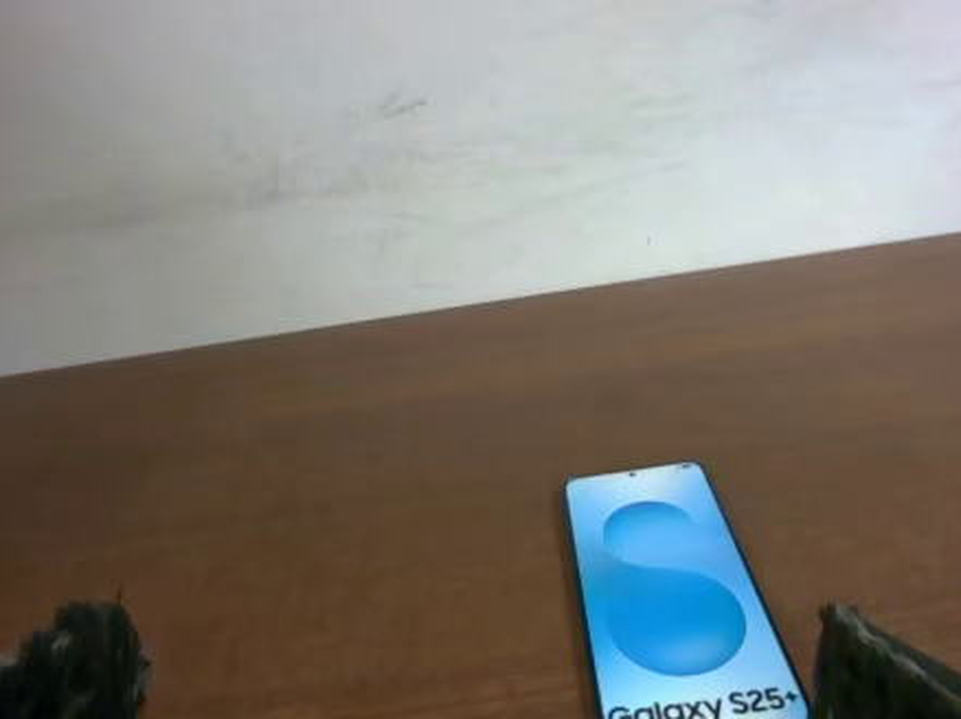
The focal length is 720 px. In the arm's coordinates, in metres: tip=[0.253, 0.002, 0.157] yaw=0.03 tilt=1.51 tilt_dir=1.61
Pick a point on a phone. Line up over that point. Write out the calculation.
Phone: pixel (701, 691)
Going straight down, the gripper lands: below the picture
Offset right in the picture ~ 0.054 m
Offset up in the picture ~ 0.111 m
Picture right, in the arm's axes = (cos(yaw), sin(yaw)) = (cos(0.03), sin(0.03)) = (1.000, 0.030)
Picture up, in the arm's axes = (-sin(yaw), cos(yaw)) = (-0.030, 1.000)
Move = offset right * picture right + offset up * picture up = 0.054 * (1.000, 0.030) + 0.111 * (-0.030, 1.000) = (0.051, 0.113) m
Goal = tip + move = (0.253, 0.002) + (0.051, 0.113) = (0.304, 0.115) m
Length of the move = sqrt(0.051**2 + 0.113**2) = 0.124 m
Lined up before moving (within 0.02 m)? 0.124 >= 0.02, so no
